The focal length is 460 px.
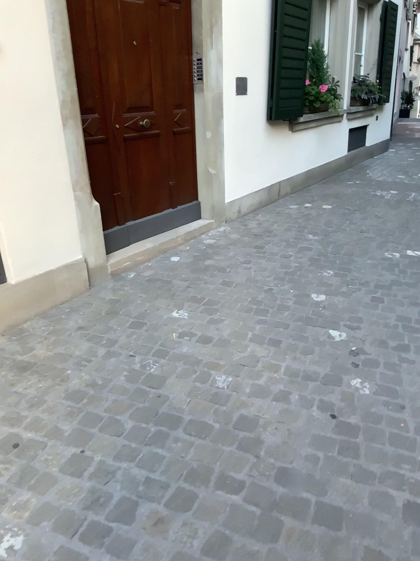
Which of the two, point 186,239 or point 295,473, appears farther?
point 186,239

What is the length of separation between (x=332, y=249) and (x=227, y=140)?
1.38 metres

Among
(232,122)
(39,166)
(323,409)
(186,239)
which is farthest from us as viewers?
(232,122)

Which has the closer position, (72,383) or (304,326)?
(72,383)

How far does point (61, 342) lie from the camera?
2.47m

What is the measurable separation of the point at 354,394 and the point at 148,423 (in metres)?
0.91

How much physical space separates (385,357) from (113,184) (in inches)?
86.8

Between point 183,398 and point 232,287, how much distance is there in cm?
120

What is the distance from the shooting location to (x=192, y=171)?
13.7ft

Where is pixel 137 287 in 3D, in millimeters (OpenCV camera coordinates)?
(-475, 85, 3096)

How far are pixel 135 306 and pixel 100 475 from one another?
1302 millimetres

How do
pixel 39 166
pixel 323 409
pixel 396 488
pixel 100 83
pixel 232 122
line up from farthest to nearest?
pixel 232 122 → pixel 100 83 → pixel 39 166 → pixel 323 409 → pixel 396 488

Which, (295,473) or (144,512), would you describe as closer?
(144,512)

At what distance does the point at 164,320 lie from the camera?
8.80 feet

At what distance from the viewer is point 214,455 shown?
1721 mm

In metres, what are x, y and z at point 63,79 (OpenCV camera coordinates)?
(-0.85, -1.13, 2.70)

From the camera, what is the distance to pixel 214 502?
5.02 ft

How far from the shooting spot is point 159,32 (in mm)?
3514

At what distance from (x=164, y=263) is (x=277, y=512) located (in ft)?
7.38

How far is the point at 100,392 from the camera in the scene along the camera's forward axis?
2.07 metres

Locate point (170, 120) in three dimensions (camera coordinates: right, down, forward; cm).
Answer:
(-32, -126, 381)

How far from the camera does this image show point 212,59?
3.84m

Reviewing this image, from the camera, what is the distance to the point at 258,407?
1977 millimetres
